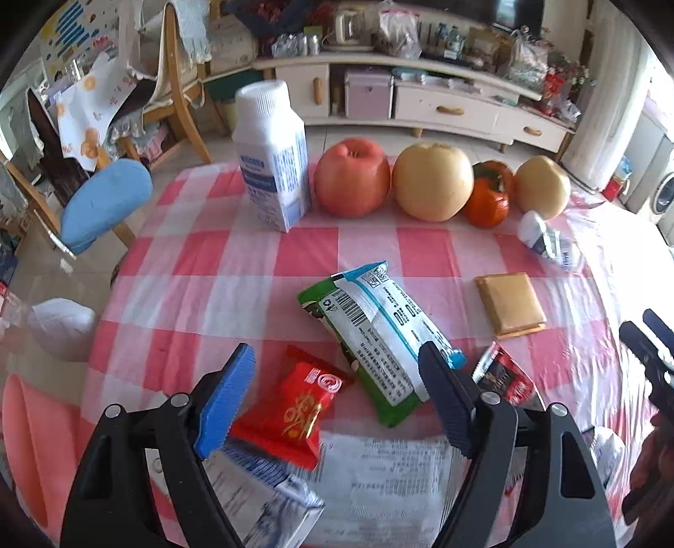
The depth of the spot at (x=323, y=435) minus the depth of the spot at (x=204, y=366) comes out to -3.9 centimeters.
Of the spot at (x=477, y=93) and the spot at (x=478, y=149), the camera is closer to the spot at (x=477, y=93).
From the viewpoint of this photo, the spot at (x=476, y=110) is 95.8 centimeters away.
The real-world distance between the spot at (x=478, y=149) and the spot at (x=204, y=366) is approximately 151.1 centimeters.
